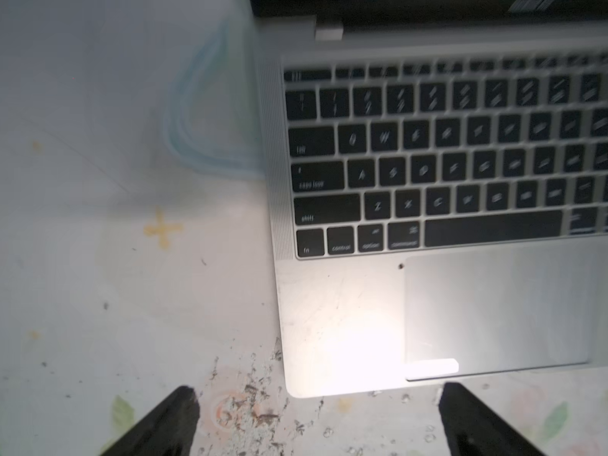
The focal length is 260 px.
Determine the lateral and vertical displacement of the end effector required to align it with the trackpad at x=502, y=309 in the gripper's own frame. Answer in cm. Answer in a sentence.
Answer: The alignment correction needed for the trackpad at x=502, y=309 in the end effector's frame is 12.7cm right and 3.3cm down.
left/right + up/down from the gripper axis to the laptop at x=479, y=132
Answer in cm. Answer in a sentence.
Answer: To center the laptop at x=479, y=132 on the tool axis, the gripper moves 9.6cm right and 7.3cm up.
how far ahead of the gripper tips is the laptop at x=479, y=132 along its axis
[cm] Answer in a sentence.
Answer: In the gripper's forward direction, the gap from the tips to the laptop at x=479, y=132 measures 10.4cm.
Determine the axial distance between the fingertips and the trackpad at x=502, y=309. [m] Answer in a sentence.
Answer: The fingertips would draw even with the trackpad at x=502, y=309 after a forward move of 0.078m.
